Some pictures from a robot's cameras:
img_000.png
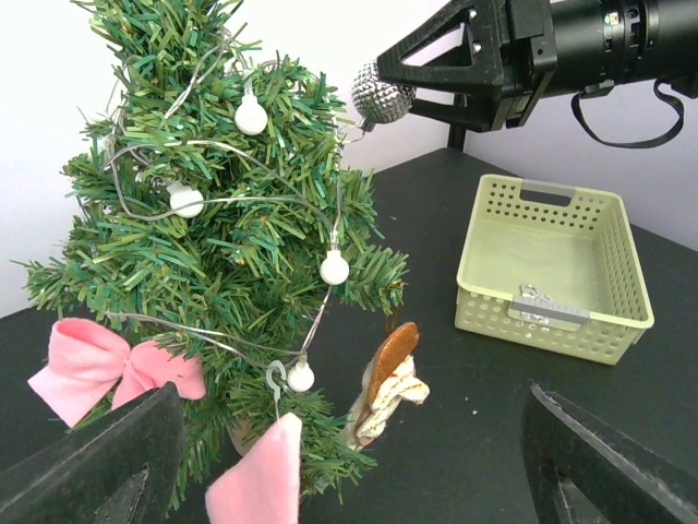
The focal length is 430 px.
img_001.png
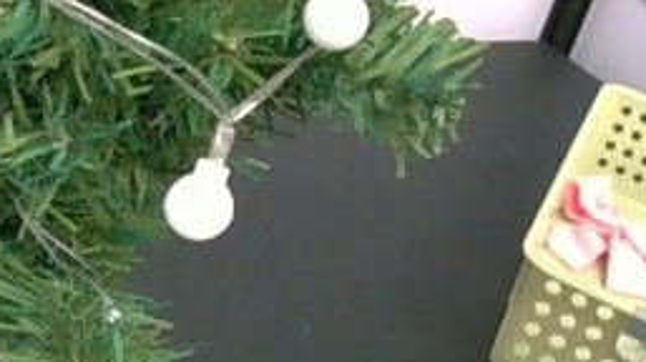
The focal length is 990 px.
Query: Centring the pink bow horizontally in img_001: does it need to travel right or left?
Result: Left
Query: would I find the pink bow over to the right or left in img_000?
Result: Left
